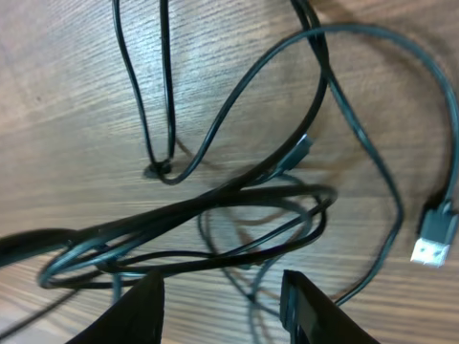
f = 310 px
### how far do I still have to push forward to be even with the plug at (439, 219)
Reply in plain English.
The plug at (439, 219) lies ahead of the gripper tips, along the gripper axis, by 5.0 cm.

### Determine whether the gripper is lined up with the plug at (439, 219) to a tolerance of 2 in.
no

